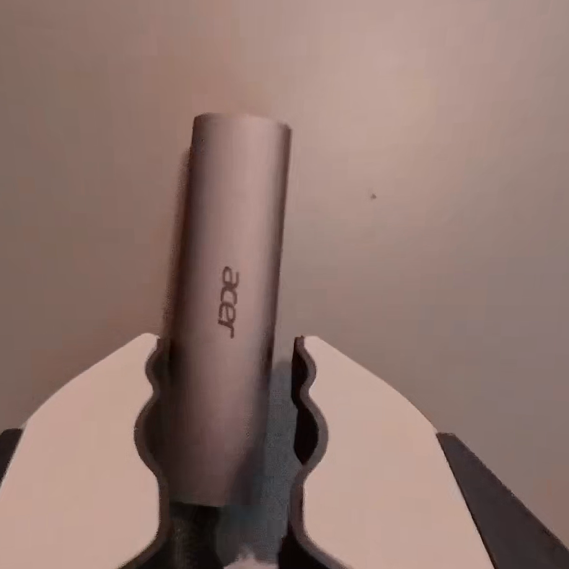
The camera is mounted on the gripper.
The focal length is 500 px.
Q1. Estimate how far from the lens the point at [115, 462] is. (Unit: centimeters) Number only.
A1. 7.9

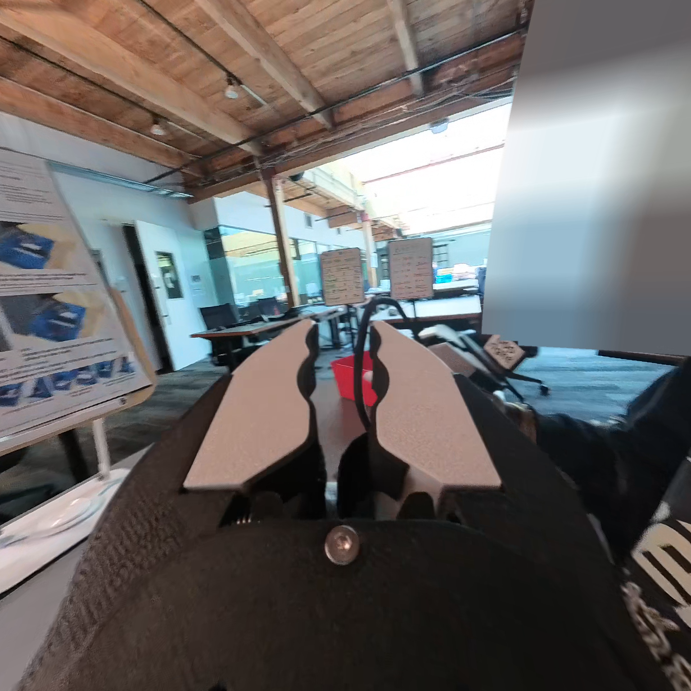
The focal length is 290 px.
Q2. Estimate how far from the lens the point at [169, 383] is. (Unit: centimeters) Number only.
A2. 403.7

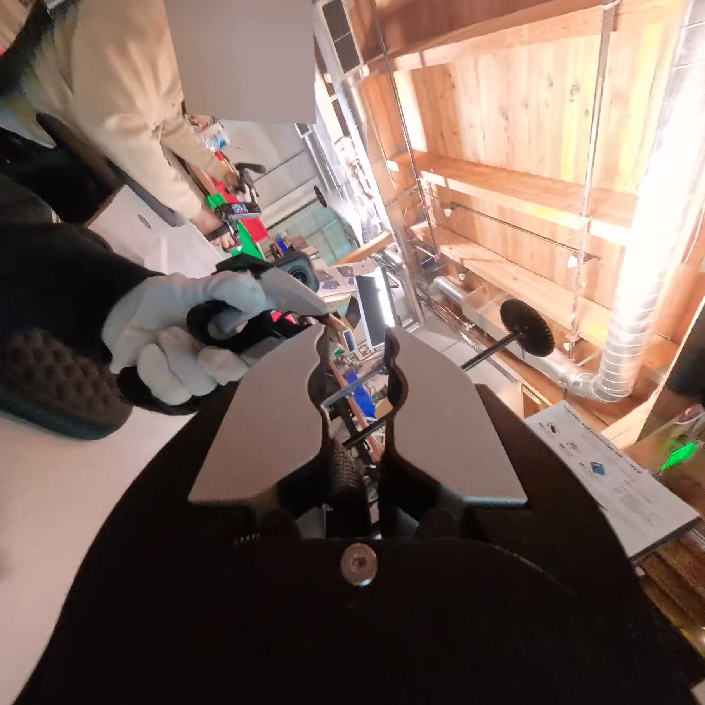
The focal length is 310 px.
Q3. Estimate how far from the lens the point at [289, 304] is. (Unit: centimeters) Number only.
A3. 19.0

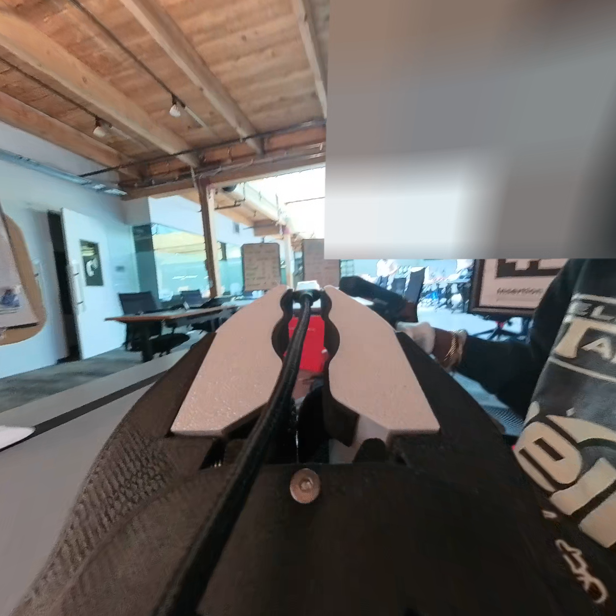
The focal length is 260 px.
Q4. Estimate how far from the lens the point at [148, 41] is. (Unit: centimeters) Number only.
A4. 259.6

